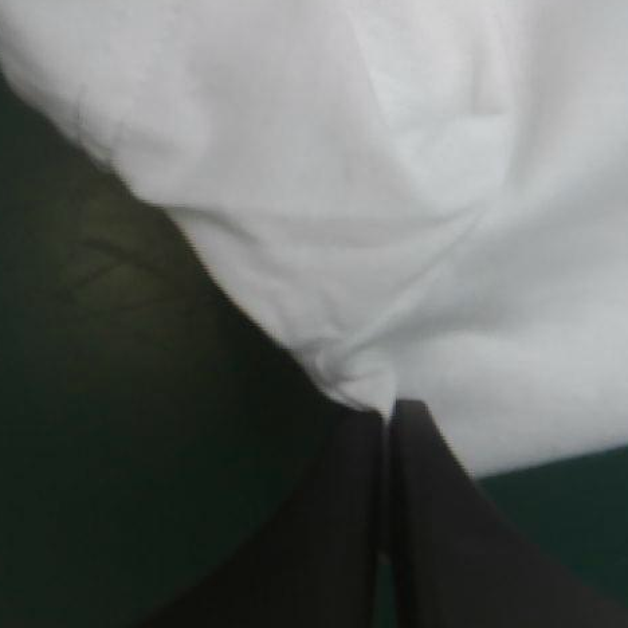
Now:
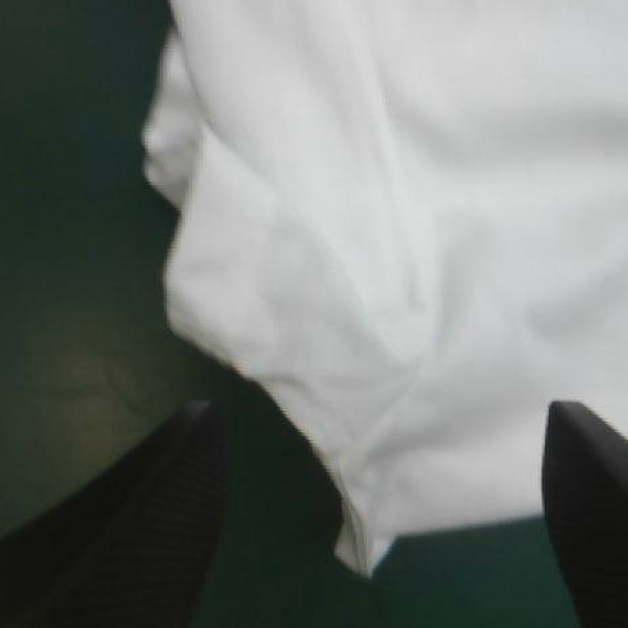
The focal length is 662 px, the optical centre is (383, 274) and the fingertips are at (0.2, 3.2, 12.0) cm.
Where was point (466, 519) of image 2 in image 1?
[554, 449]
